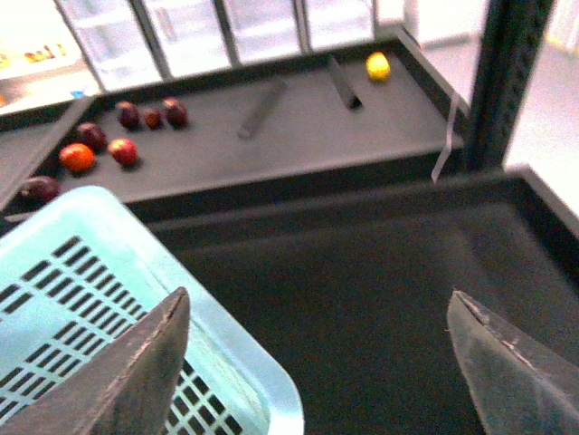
Calculate the distance from the dark purple fruit at x=90, y=137 to the small orange fruit at x=77, y=156. (Unit: centimetres) Round it.
11
Calculate the distance from pixel x=501, y=127 to pixel x=80, y=391. (Unit: centimetres) Round it.
73
Calculate the distance from pixel x=540, y=189 to pixel x=506, y=307. (Unit: centimetres) Round it.
23
Calculate the distance from pixel x=141, y=173 to pixel x=139, y=371. (Unit: centimetres) Round it.
103
Which would the camera see as farther away: the small orange fruit at x=77, y=156 or pixel x=506, y=307?
small orange fruit at x=77, y=156
Give the depth of the dark purple fruit at x=90, y=137 relative to the camera. (Unit: centimetres) Round it.
114
How far does pixel x=141, y=173 lie from the point of view of this shot? (Unit: centimetres) Round it.
101
What's the camera-distance offset of pixel x=540, y=189 beyond pixel x=80, y=391? (Unit: centimetres) Round it.
57
